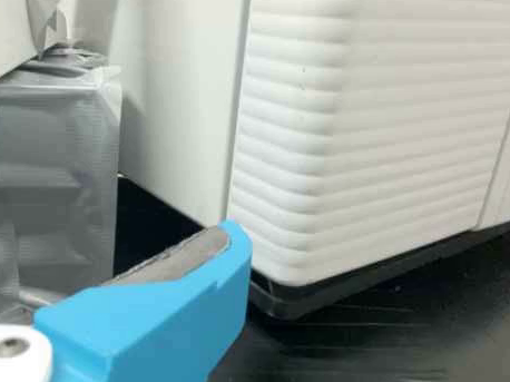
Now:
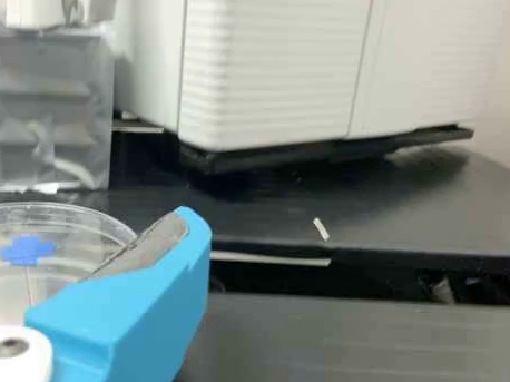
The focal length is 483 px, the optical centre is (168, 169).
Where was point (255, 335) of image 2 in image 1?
out of view
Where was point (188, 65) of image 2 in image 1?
[248, 140]
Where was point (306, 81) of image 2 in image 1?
[440, 160]
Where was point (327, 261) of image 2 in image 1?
out of view
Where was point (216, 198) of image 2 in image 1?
[287, 348]
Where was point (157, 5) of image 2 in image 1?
[187, 29]
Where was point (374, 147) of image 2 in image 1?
[499, 230]
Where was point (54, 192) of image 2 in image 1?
hidden
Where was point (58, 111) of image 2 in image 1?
[24, 216]
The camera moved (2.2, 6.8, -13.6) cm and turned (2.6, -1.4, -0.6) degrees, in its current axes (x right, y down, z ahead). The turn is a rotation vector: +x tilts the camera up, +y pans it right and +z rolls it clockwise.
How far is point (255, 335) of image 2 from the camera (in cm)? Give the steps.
In image 1: out of view, so can't triangulate
Depth by eye: about 18.3 cm
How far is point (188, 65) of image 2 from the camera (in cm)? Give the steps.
In image 1: (248, 140)
Lens distortion: small
Corrected for the turn = (248, 140) rotated by (-2.6, 1.4, 0.6) degrees = (260, 163)
Shift in y = 163 - 65 = 98 px
Pixels from centre = 163 - 169 = -6 px
Depth = (focal length * move down - pixels from centre * move ahead) / shift = (483 * 6.8 - (-6) * (-13.6)) / 98 = (3284.4 - 81.6) / 98 = 3202.8 / 98 = 32.7 cm
